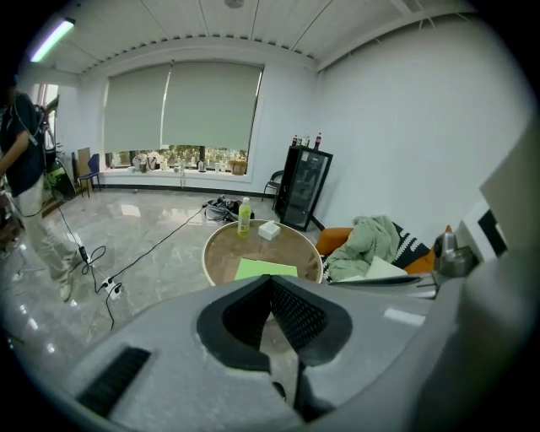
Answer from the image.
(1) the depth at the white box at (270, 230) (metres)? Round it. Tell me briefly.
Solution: 0.70 meters from the camera.
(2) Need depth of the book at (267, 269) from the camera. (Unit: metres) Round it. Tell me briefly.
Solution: The depth is 0.49 meters.
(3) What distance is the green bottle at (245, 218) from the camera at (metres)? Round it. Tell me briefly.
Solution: Around 0.64 meters.
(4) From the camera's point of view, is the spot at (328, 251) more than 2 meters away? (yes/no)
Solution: No
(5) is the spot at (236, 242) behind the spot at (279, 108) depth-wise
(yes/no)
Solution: No
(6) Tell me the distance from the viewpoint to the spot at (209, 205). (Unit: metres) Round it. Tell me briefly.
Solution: 1.74 meters or so.
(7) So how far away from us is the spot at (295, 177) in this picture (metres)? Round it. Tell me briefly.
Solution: The depth is 1.50 meters.
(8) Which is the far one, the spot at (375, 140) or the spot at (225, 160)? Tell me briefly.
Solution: The spot at (225, 160), by depth.
